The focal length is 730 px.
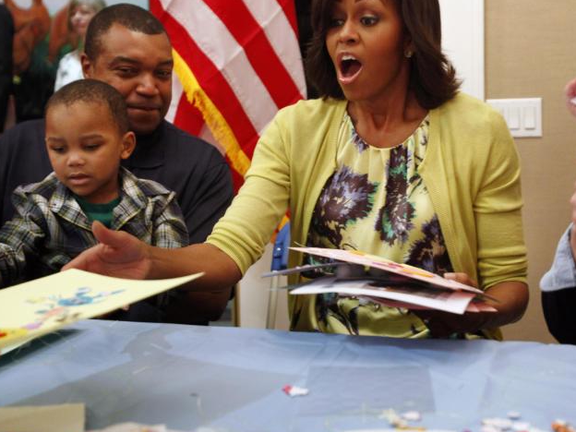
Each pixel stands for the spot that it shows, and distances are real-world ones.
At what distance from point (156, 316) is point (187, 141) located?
2.09ft

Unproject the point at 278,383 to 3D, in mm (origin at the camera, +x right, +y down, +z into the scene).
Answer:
(-15, 265, 1158)

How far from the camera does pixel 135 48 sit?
88.6 inches

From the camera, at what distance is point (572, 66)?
8.98 feet

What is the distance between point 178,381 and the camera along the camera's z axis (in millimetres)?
1182

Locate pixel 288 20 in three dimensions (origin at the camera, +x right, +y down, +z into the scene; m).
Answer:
(0.00, -0.76, 2.82)

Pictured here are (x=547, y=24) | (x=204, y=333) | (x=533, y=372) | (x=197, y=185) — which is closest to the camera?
(x=533, y=372)

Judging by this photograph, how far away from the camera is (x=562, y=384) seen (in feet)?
3.59

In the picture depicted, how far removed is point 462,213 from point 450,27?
1.33m

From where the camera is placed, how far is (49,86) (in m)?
4.84

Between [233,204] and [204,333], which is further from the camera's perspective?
[233,204]

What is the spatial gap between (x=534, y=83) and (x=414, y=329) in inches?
58.8

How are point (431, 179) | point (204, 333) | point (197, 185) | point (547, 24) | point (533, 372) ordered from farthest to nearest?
point (547, 24)
point (197, 185)
point (431, 179)
point (204, 333)
point (533, 372)

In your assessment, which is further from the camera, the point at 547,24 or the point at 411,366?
the point at 547,24

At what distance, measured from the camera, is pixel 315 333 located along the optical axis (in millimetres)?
1416

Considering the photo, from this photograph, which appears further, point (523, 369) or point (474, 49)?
point (474, 49)

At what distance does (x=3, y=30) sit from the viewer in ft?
15.4

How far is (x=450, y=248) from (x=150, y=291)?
88 centimetres

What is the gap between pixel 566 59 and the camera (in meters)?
2.74

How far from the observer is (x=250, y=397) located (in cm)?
111

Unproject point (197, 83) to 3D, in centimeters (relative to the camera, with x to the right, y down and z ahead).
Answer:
(-34, -50, 277)

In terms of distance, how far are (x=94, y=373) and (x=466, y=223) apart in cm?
97

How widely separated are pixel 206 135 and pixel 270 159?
978mm
